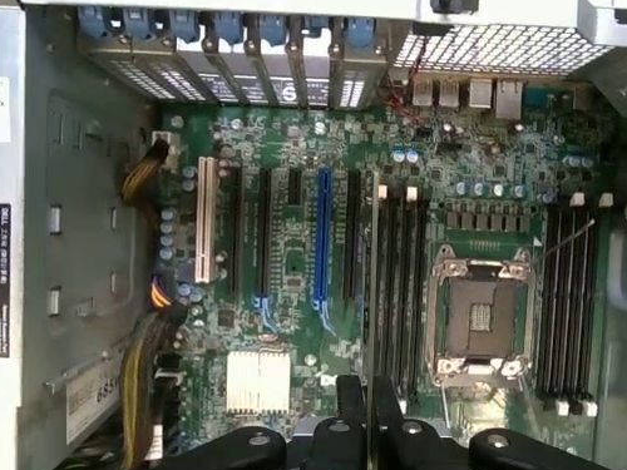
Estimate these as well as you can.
In three-dimensional space, how far apart are the spot at (132, 250) and the CPU socket @ (478, 320)? Use mm.
=> Approx. 242 mm
Of the spot at (20, 203) and the spot at (602, 370), which is a longer way from the camera?
=> The spot at (602, 370)
From this vantage point, how far off is the CPU socket @ (478, 320)? Use mm.
=> Approx. 348 mm
how far between the spot at (44, 464) and the spot at (502, 253)
Use mm.
=> Approx. 301 mm
From the camera, how far is the spot at (502, 253)? Use mm.
=> Approx. 347 mm
Order the spot at (294, 203) and the spot at (44, 464) by distance to the camera: which is closest?
=> The spot at (44, 464)
How far would I have to move to get from the spot at (602, 370) to the spot at (20, 203) in a straight line? Use mm.
=> Approx. 375 mm
How far from the spot at (294, 203) is the spot at (221, 326)? Use mm.
=> Approx. 101 mm
